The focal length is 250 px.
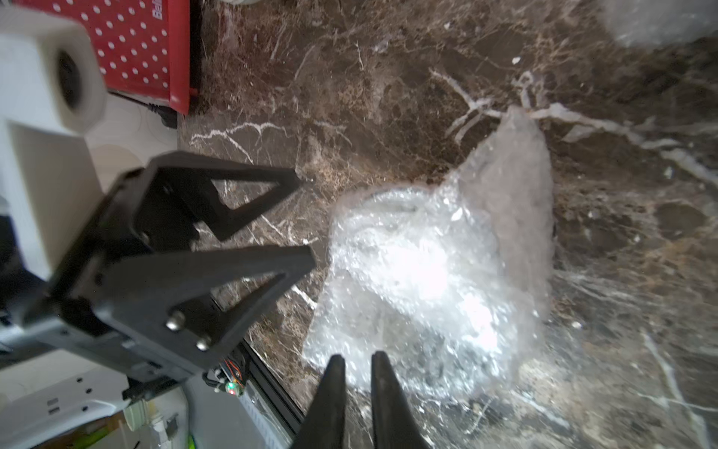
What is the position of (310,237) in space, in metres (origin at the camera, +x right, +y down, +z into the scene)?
(-0.056, 0.016, 0.298)

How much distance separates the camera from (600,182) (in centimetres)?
13.9

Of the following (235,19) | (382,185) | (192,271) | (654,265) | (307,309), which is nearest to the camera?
(192,271)

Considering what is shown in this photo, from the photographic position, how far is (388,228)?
0.159 metres

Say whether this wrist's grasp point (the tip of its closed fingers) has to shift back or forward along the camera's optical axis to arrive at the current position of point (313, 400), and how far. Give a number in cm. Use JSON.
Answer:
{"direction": "back", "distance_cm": 2.4}

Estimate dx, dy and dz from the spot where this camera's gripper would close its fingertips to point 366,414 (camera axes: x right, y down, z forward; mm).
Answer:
(9, 143, 178)

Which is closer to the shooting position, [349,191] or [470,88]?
[470,88]

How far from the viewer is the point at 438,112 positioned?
0.189m

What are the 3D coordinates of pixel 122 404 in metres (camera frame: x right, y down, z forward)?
(-0.320, 0.229, 0.340)

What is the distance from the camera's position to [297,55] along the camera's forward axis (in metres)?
0.276

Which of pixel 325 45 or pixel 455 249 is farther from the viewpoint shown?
pixel 325 45

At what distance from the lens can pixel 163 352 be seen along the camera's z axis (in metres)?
0.110

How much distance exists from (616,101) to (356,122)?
17.6cm

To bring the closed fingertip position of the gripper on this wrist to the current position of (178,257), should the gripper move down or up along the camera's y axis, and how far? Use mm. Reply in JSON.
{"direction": "up", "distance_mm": 37}

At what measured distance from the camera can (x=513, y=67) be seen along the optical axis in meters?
0.157

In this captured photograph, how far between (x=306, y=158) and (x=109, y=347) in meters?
0.219

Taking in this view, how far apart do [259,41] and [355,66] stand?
16.6cm

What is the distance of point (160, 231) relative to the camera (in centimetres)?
13.5

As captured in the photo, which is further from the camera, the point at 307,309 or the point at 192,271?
the point at 307,309

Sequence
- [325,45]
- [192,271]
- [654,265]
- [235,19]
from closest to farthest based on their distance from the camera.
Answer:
[192,271] → [654,265] → [325,45] → [235,19]

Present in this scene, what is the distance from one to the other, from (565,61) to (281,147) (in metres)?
0.272

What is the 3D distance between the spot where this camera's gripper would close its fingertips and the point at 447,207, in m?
0.073

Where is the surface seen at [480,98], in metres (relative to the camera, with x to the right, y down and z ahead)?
(0.083, -0.079, 0.170)

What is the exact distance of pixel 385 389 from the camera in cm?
7.4

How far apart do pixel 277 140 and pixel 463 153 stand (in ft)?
0.750

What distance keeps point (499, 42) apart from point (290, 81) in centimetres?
21.5

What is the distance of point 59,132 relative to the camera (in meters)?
0.092
